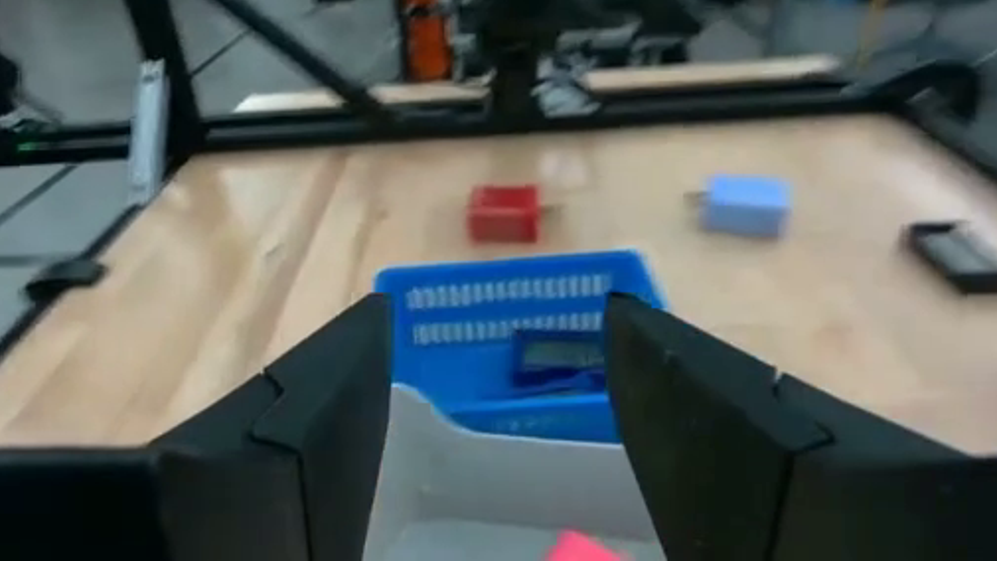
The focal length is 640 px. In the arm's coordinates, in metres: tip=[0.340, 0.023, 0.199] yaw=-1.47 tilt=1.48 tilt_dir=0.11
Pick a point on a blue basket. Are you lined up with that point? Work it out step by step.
Blue basket: at (462, 303)
Spot straight below the gripper: below the image
Error right in the image ≈ -0.009 m
Error up in the image ≈ 0.220 m
Image right, in the arm's axes = (cos(yaw), sin(yaw)) = (cos(-1.47), sin(-1.47)) = (0.101, -0.995)
Image up, in the arm's axes = (-sin(yaw), cos(yaw)) = (0.995, 0.101)
Move = error right · image right + error up · image up = -0.009 · (0.101, -0.995) + 0.220 · (0.995, 0.101) = (0.218, 0.031) m
Target = tip + move = (0.340, 0.023) + (0.218, 0.031) = (0.558, 0.054) m
Distance to move = √(0.218² + 0.031²) = 0.220 m
Lined up (within 0.02 m)? 0.220 ≥ 0.02, so no
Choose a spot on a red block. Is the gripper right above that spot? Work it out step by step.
Red block: at (502, 204)
Spot straight below the gripper: below the image
Error right in the image ≈ 0.026 m
Error up in the image ≈ 0.343 m
Image right, in the arm's axes = (cos(yaw), sin(yaw)) = (cos(-1.47), sin(-1.47)) = (0.101, -0.995)
Image up, in the arm's axes = (-sin(yaw), cos(yaw)) = (0.995, 0.101)
Move = error right · image right + error up · image up = 0.026 · (0.101, -0.995) + 0.343 · (0.995, 0.101) = (0.344, 0.009) m
Target = tip + move = (0.340, 0.023) + (0.344, 0.009) = (0.684, 0.032) m
Distance to move = √(0.344² + 0.009²) = 0.344 m
Lined up (within 0.02 m)? 0.344 ≥ 0.02, so no
